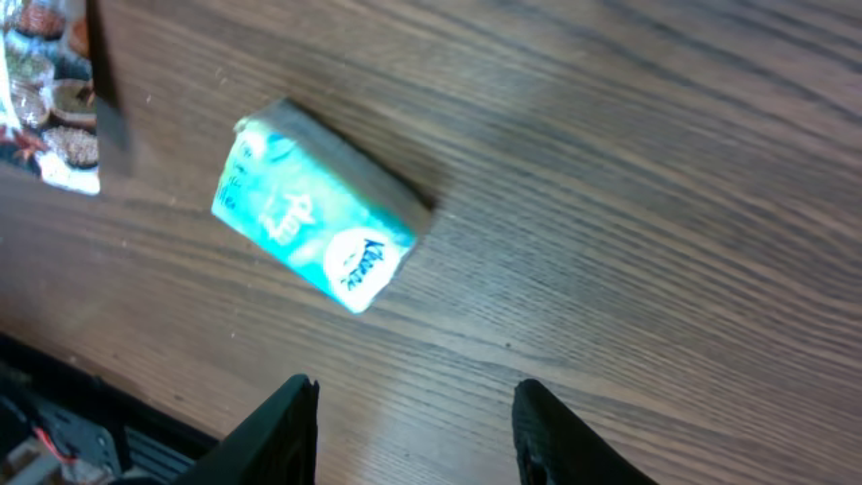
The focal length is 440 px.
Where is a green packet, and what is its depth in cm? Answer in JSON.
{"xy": [310, 200], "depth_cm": 15.3}
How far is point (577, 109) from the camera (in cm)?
13.9
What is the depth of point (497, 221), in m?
0.166
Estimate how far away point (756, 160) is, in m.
0.130
